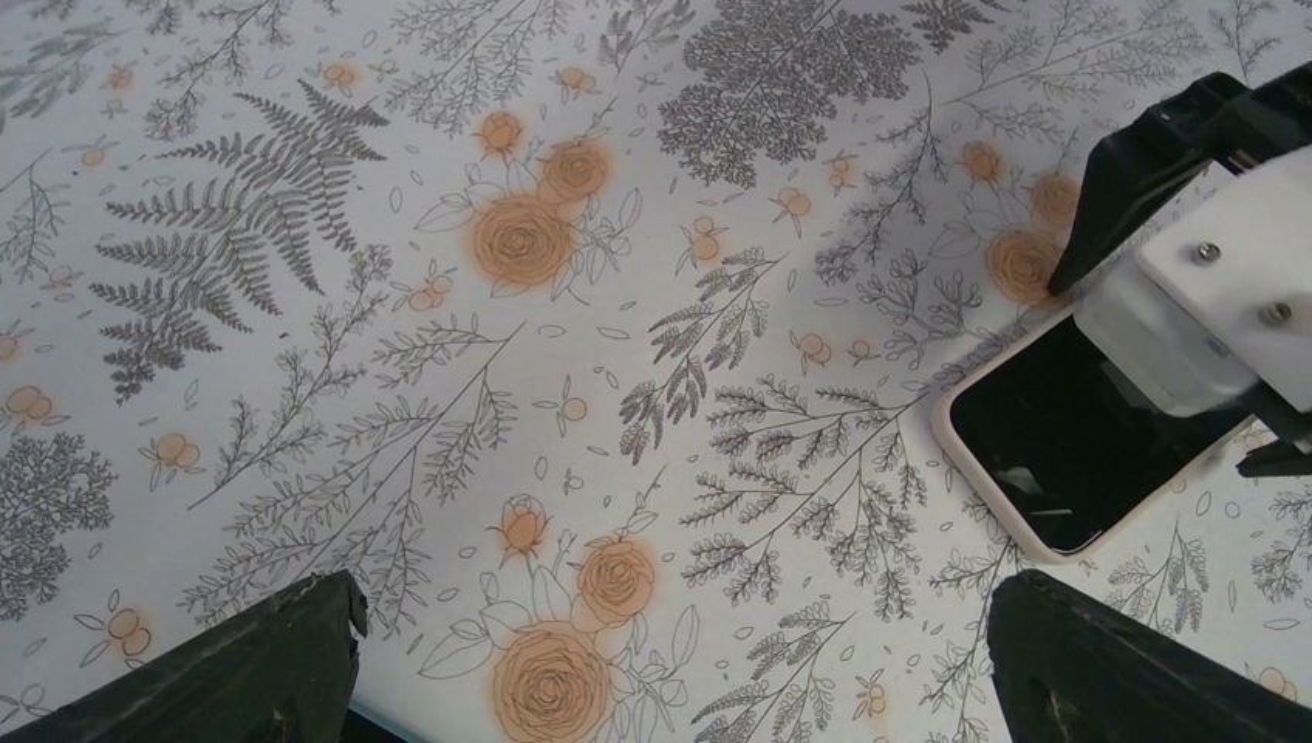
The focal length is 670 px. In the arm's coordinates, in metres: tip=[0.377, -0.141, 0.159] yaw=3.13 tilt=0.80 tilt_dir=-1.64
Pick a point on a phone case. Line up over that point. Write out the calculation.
Phone case: at (953, 448)
Spot straight below the gripper: (648, 619)
Error right in the picture ≈ 0.118 m
Error up in the picture ≈ 0.060 m
Picture right, in the arm's axes = (cos(yaw), sin(yaw)) = (cos(3.13), sin(3.13)) = (-1.000, 0.012)
Picture up, in the arm's axes = (-sin(yaw), cos(yaw)) = (-0.012, -1.000)
Move = error right · picture right + error up · picture up = 0.118 · (-1.000, 0.012) + 0.060 · (-0.012, -1.000) = (-0.119, -0.059) m
Target = tip + move = (0.377, -0.141) + (-0.119, -0.059) = (0.258, -0.200) m
Length of the move = √((-0.119)² + (-0.059)²) = 0.133 m
Lined up already (within 0.02 m)? 0.133 ≥ 0.02, so no
